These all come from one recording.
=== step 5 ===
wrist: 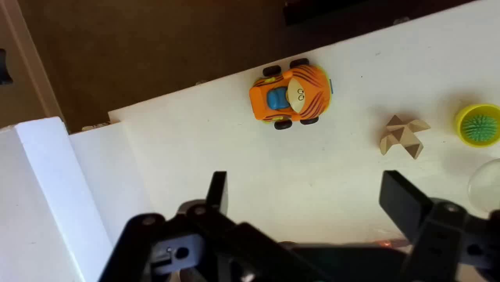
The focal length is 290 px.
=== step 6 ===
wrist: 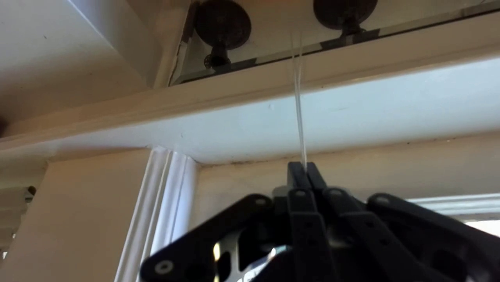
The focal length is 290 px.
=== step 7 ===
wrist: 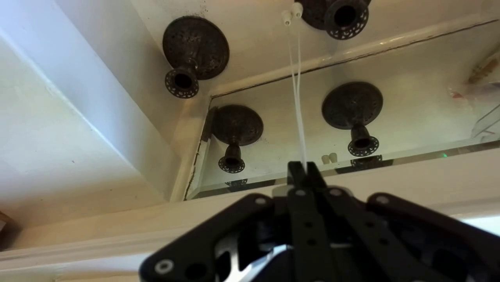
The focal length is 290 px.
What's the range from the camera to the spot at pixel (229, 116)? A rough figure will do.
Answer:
47 centimeters
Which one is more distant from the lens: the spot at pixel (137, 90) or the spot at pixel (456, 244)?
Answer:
the spot at pixel (137, 90)
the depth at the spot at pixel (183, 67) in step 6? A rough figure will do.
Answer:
32 centimeters
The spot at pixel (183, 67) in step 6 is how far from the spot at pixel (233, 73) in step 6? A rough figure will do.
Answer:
8 centimeters
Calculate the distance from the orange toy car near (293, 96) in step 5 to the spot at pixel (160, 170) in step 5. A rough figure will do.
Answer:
30 centimeters
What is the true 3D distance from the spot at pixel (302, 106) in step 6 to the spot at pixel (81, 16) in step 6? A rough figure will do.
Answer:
19 centimeters
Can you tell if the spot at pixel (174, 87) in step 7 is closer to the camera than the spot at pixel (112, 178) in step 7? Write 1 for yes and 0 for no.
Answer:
0
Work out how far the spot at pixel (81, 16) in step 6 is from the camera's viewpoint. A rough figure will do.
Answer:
23 centimeters
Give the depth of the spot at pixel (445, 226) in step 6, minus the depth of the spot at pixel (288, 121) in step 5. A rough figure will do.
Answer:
-35 centimeters
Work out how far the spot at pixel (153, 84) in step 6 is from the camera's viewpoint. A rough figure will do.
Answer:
30 centimeters
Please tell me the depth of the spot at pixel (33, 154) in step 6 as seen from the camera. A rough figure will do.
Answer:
29 centimeters
